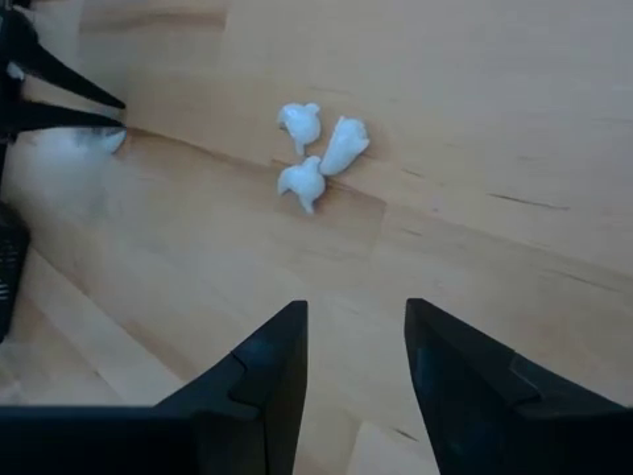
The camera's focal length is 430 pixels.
Direction to move the gripper sideways, away from the tiny white trinket at <297, 116>: right.
The gripper lines up with the small white trinket at <300, 178> by moving to the left.
